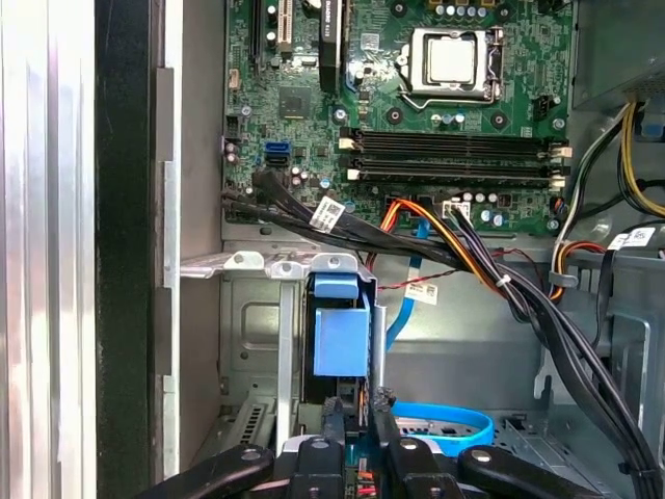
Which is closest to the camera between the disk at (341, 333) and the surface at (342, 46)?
The disk at (341, 333), it seems.
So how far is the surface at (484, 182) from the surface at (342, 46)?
Roughly 5.3 inches.
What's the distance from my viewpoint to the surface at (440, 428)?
Looks like 11.4 inches.
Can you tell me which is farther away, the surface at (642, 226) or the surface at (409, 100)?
The surface at (409, 100) is further.
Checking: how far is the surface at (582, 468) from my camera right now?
10.4 inches.
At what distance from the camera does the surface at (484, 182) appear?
Somewhere near 11.3 inches.
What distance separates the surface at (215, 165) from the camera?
The surface at (215, 165) sits about 10.8 inches away.
